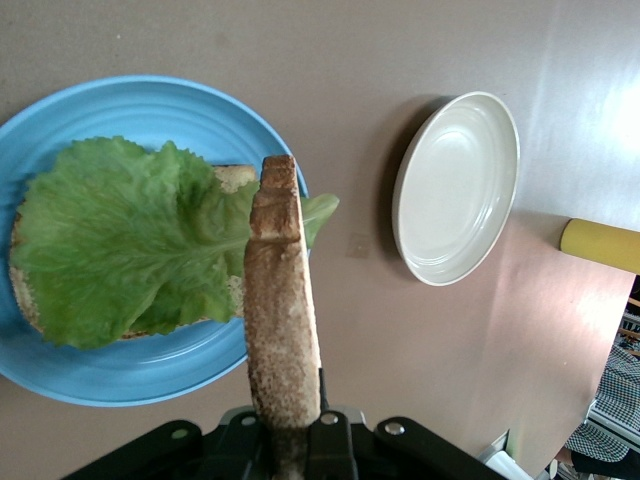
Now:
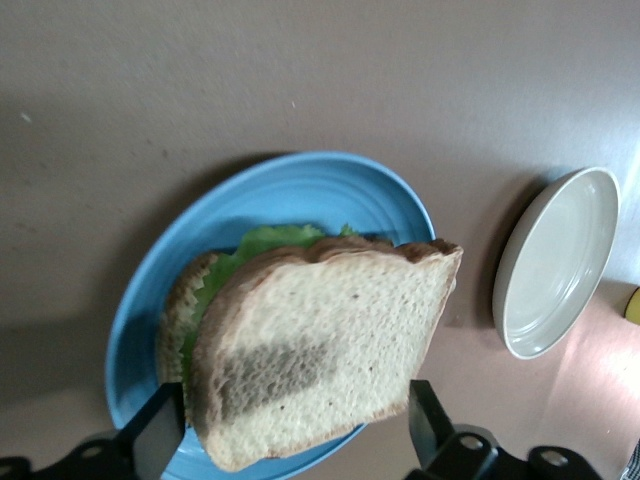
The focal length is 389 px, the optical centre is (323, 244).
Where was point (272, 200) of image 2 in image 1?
[111, 128]
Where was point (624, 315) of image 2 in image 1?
[559, 247]
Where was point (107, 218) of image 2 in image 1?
out of view
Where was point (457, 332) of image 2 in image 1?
[363, 263]
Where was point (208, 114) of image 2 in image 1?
[21, 44]
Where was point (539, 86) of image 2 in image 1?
[406, 14]
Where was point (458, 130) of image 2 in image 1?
[318, 59]
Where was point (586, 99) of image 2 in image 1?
[465, 28]
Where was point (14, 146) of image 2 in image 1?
out of view
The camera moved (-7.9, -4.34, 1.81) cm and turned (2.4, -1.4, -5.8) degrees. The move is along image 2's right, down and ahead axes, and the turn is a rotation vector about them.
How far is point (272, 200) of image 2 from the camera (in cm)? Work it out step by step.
Same point in image 1: (111, 128)
Lens distortion: small
Without the rotation = (111, 128) rotated by (-2.4, 1.4, 5.8) degrees = (137, 127)
Disparity in x = 137 - 272 = -135 px
Pixels from centre = 137 - 323 = -186 px
Depth = (focal length * move right - pixels from centre * move ahead) / disparity = (389 * (-7.9) - (-186) * 1.81) / (-135) = (-3073.1 - (-336.66)) / (-135) = -2736.44 / (-135) = 20.3 cm
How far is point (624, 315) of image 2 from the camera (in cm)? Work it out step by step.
Same point in image 1: (559, 247)
Lens distortion: small
Without the rotation = (559, 247) rotated by (-2.4, 1.4, 5.8) degrees = (570, 288)
Disparity in x = 570 - 624 = -54 px
Pixels from centre = 570 - 323 = 247 px
Depth = (focal length * move right - pixels from centre * move ahead) / disparity = (389 * (-7.9) - 247 * 1.81) / (-54) = (-3073.1 - 447.07) / (-54) = -3520.17 / (-54) = 65.2 cm
